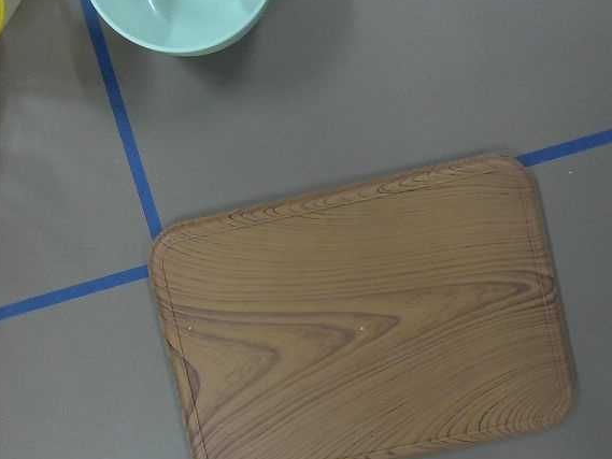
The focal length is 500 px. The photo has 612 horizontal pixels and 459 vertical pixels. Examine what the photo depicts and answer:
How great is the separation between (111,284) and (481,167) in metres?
0.299

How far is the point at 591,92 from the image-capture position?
1.244ft

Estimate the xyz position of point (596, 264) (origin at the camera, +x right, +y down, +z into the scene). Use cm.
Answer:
(22.5, 2.8, 38.1)

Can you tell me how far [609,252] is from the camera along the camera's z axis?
0.380 m

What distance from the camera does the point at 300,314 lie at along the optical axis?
0.376 meters

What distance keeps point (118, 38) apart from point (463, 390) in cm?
37.8

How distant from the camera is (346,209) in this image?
1.234 ft

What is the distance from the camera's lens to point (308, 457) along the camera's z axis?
380mm

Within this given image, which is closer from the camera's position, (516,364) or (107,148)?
(516,364)

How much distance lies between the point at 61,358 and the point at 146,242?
115mm

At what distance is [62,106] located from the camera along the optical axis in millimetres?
398

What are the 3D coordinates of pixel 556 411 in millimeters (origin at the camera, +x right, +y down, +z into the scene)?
(192, 140, 376)

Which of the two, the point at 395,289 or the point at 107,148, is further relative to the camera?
the point at 107,148

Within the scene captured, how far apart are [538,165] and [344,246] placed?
163 mm

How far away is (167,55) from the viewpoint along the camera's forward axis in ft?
1.291

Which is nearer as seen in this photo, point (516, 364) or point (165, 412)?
point (516, 364)

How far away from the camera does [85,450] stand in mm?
400

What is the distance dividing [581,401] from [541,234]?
136 mm

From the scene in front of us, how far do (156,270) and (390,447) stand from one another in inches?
8.85

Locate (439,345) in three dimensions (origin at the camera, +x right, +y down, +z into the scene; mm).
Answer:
(100, 87, 371)

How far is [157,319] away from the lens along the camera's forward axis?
395mm
